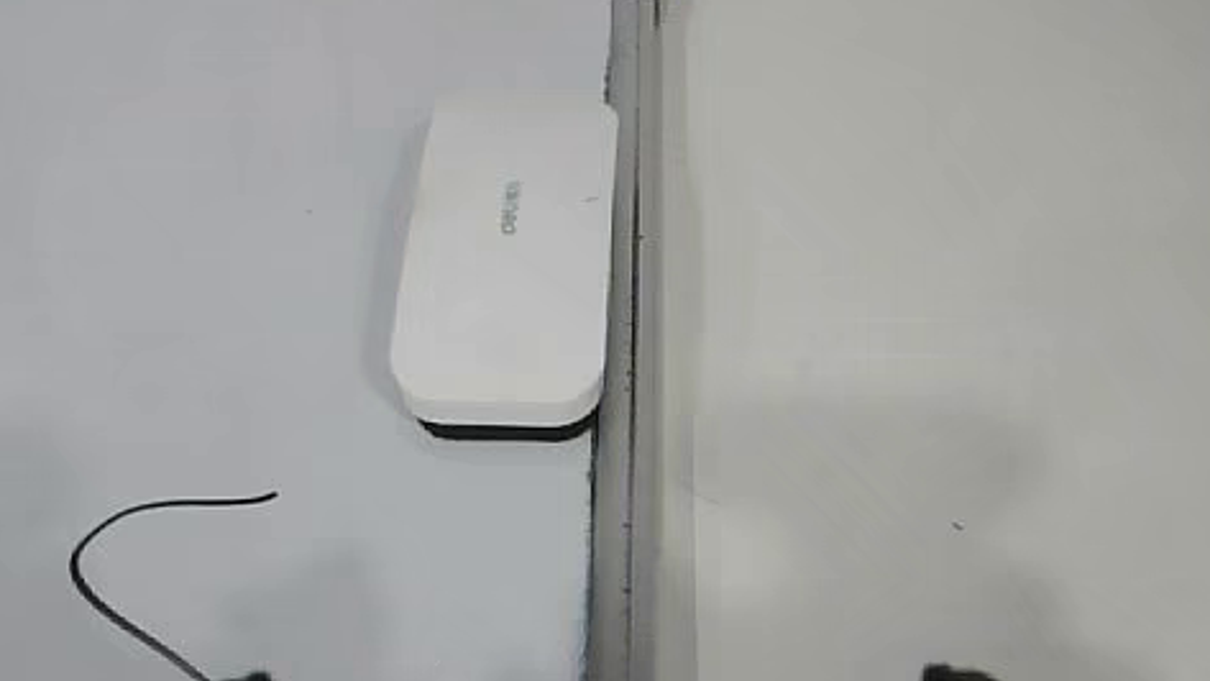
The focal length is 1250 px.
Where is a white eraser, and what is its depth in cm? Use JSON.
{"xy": [505, 282], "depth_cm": 37.1}
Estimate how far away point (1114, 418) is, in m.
0.385
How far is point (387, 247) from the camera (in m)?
0.417
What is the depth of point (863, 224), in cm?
43.3
